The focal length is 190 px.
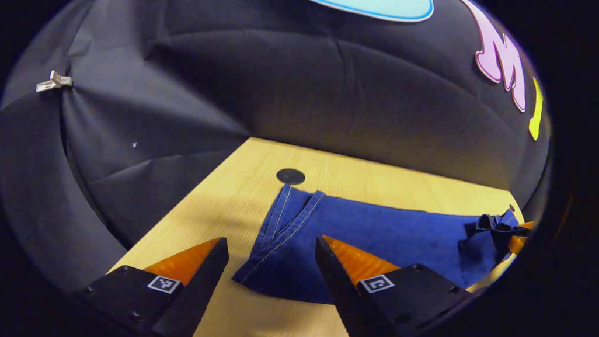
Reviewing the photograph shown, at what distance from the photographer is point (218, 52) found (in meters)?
0.27

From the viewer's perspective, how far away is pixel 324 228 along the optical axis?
0.794ft

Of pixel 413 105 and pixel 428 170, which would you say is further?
pixel 428 170

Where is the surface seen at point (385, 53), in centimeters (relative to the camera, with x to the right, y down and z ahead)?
(15.2, -20.7, 22.8)

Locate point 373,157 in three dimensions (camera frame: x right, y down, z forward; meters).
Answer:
(0.173, -0.025, 0.411)

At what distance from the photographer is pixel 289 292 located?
0.513 ft

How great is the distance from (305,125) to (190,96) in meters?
0.27

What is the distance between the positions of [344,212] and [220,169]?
0.762 ft

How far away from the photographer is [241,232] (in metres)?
0.22

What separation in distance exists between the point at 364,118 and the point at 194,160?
399mm

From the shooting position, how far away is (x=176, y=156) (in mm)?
381

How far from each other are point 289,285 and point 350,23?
1.339ft

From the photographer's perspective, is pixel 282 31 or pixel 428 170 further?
pixel 428 170

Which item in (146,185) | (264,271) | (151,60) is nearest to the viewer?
(264,271)

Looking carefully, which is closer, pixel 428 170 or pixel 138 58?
pixel 138 58

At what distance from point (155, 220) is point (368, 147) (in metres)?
0.52

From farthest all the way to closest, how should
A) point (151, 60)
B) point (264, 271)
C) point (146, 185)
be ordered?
point (146, 185) > point (151, 60) > point (264, 271)

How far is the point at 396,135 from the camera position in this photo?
1.138ft

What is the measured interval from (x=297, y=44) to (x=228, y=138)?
29.1 centimetres

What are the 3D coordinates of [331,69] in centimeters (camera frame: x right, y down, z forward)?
(6.2, -18.8, 27.4)

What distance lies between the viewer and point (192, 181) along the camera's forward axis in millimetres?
390

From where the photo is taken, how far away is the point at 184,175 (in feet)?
1.26

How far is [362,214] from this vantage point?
0.27m
